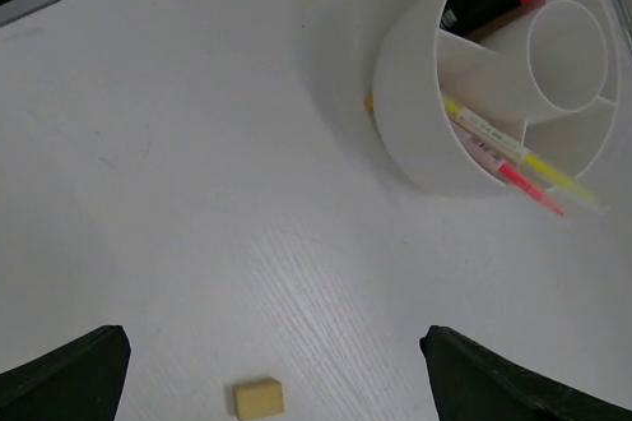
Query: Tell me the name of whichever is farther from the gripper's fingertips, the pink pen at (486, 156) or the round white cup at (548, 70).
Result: The round white cup
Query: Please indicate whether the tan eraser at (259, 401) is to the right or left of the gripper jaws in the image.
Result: Left
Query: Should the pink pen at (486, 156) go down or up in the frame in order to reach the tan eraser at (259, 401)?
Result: Down
